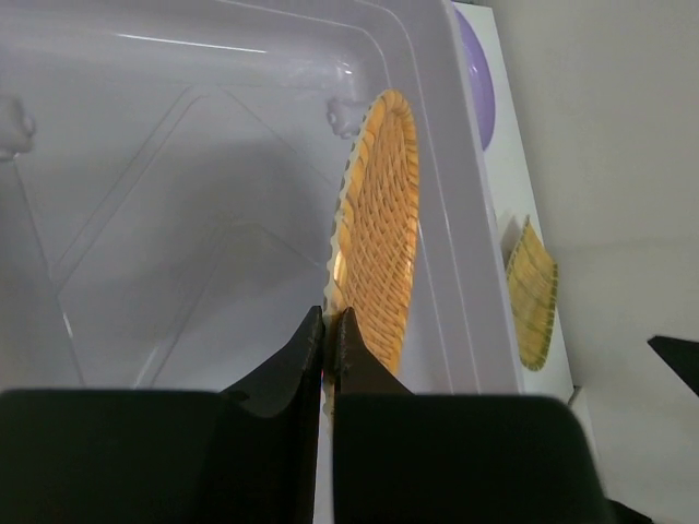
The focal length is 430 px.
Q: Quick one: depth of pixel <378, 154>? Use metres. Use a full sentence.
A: The distance between the camera and pixel <378, 154> comes out to 0.176 m.
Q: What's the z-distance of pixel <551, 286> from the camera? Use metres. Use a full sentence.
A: From the viewpoint of this photo, pixel <551, 286> is 0.686 m away.
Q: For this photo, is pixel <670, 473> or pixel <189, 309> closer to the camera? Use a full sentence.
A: Of pixel <670, 473> and pixel <189, 309>, the lower depth value goes to pixel <189, 309>.
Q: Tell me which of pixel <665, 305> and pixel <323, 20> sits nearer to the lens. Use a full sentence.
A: Of pixel <665, 305> and pixel <323, 20>, the lower depth value goes to pixel <323, 20>.
